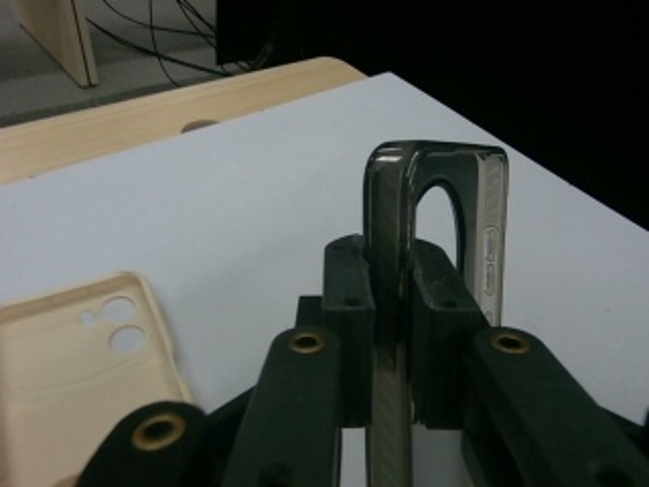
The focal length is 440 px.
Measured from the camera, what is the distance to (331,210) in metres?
0.350

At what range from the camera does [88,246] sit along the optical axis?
283 millimetres

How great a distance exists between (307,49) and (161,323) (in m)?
1.326

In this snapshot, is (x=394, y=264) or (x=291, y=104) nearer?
(x=394, y=264)

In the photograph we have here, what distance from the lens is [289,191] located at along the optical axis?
355 millimetres

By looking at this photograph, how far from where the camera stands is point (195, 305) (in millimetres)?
267

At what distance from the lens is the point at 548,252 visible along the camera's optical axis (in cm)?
35.9

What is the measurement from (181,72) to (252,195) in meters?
1.639

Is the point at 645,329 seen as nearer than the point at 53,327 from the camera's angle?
No

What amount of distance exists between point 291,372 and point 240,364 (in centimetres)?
19.4

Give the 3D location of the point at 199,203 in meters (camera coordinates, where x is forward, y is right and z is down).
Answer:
(0.328, -0.091, -0.029)

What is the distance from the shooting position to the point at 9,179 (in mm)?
341

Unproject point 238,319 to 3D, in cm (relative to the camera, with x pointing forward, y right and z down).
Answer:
(26.6, -5.1, 4.5)

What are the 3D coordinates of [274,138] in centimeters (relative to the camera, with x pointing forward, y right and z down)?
(40.3, -4.5, -9.5)

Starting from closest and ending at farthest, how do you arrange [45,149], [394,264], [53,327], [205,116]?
[394,264]
[53,327]
[45,149]
[205,116]

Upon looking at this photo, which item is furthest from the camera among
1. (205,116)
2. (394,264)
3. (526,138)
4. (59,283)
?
(526,138)

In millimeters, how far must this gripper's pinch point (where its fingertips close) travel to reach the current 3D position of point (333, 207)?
242

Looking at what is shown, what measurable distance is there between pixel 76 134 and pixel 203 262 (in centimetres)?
20.1

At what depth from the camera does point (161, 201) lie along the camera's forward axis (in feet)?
1.056

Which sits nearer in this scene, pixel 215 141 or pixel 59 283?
pixel 59 283

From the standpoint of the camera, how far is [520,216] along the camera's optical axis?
38.7cm

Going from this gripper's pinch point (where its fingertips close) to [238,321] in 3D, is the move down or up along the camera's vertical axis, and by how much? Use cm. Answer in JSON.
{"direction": "down", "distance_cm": 3.9}

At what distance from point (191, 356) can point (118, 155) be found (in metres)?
0.188

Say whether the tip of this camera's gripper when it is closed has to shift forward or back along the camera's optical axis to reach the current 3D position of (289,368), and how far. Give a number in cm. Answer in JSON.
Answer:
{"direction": "back", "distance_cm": 4.9}

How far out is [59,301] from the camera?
0.249 metres

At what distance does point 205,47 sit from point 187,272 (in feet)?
6.269

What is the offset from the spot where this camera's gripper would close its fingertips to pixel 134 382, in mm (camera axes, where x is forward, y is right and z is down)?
(115, -111, 63)
